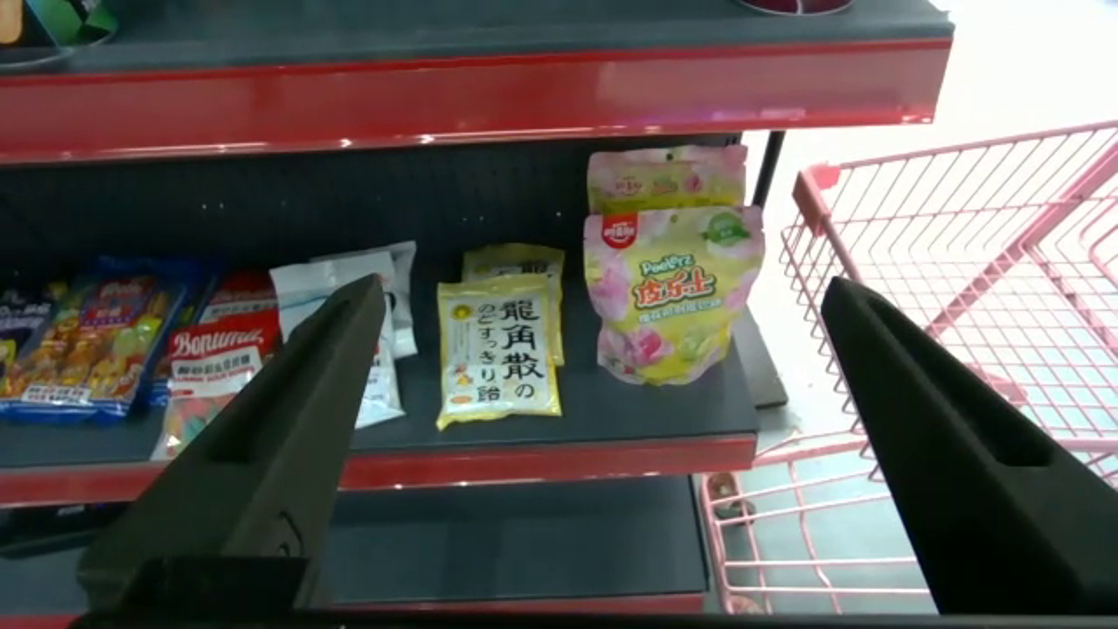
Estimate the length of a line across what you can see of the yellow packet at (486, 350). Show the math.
Physical size ≈ 12.1 cm
Edges: (441, 355), (547, 345)
Size in the image = √((547 - 441)² + (355 - 345)²) = 106 px
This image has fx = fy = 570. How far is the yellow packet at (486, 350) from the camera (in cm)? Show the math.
Depth = focal length · physical size / size in the image = 570 · 12.1 / 106 = 65.1 cm
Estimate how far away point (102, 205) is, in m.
0.714
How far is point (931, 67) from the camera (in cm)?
28.0
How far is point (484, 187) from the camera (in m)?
0.720
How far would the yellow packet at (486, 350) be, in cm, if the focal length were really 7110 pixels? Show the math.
Depth = focal length · physical size / size in the image = 7110 · 12.1 / 106 = 811.6 cm
